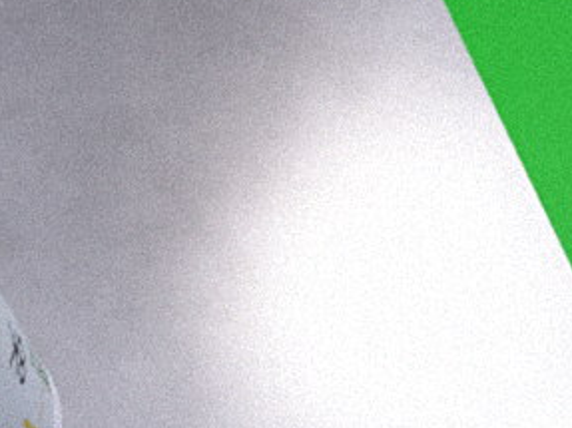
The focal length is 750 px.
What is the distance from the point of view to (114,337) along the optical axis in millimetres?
237

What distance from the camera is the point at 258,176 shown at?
0.892 feet

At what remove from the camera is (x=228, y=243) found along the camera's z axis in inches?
10.14

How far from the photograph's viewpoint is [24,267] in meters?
0.245

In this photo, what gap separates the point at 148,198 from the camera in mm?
262

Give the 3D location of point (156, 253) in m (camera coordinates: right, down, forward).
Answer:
(-0.043, 0.014, 0.253)

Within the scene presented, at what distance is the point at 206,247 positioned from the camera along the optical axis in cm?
25.6

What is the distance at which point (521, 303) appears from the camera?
0.261 meters

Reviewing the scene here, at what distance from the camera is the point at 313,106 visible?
11.40 inches

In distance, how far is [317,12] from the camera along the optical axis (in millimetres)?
312
